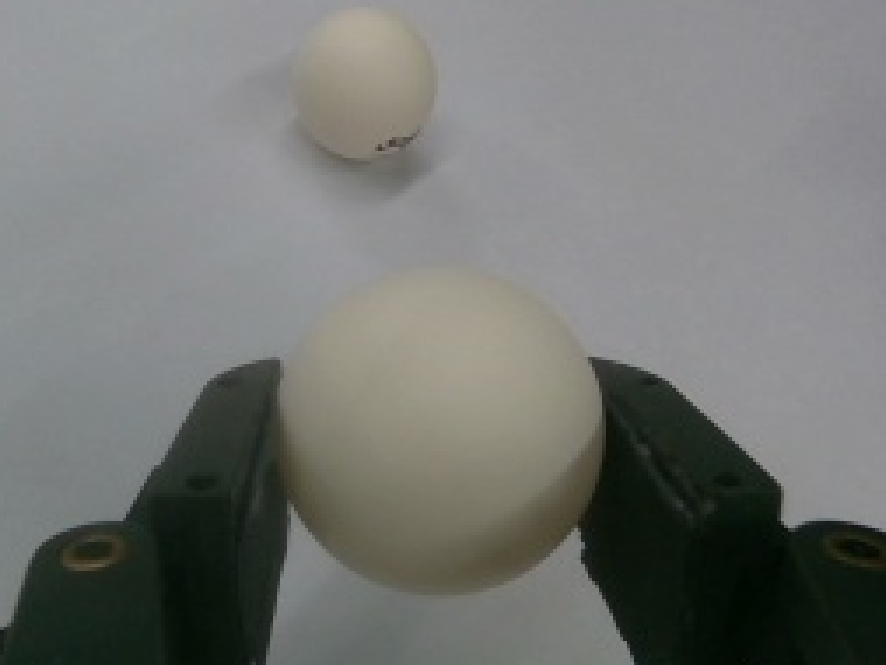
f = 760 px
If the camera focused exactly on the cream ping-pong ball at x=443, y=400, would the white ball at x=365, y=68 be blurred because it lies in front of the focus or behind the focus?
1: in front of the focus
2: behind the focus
2
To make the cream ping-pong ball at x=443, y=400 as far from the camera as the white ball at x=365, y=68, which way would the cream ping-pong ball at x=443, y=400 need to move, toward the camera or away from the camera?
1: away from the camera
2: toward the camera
1
